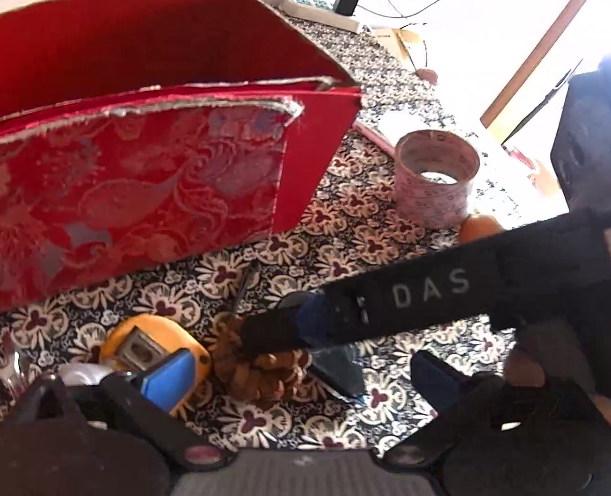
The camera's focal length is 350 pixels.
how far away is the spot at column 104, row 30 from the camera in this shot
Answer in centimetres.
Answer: 19.6 centimetres
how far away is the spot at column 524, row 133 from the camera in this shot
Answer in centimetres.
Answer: 156.6 centimetres
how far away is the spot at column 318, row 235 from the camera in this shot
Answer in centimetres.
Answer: 26.4 centimetres
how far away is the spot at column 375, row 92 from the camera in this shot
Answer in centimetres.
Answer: 46.3 centimetres
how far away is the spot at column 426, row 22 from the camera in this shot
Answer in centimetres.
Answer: 79.7 centimetres
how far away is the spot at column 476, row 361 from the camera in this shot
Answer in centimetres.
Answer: 24.4 centimetres
